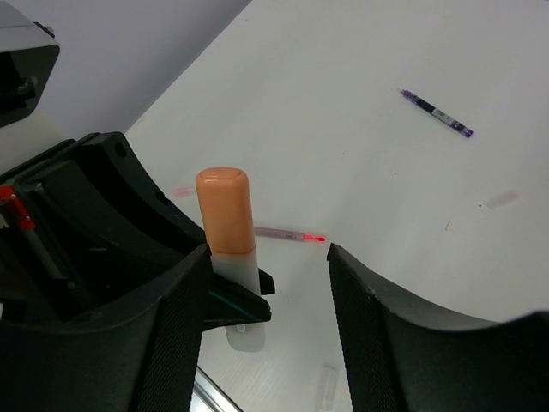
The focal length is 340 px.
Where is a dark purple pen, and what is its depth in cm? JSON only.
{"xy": [437, 113], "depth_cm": 44.9}
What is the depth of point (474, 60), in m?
0.48
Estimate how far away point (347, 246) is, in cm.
40.9
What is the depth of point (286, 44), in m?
0.59
